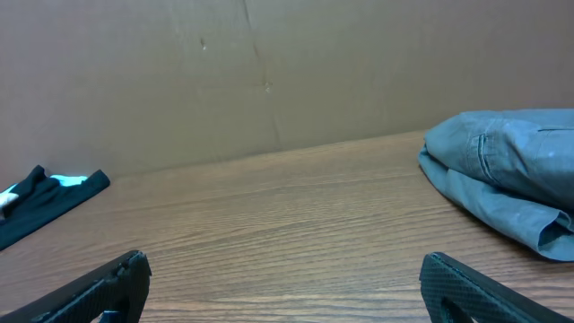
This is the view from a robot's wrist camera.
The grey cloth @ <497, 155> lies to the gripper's right.
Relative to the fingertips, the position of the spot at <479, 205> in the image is higher.
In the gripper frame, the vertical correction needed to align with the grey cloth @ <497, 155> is 5.6 cm down.
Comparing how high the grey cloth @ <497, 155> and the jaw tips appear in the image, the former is higher.
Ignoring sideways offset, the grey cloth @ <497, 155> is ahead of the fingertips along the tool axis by 22.1 cm.
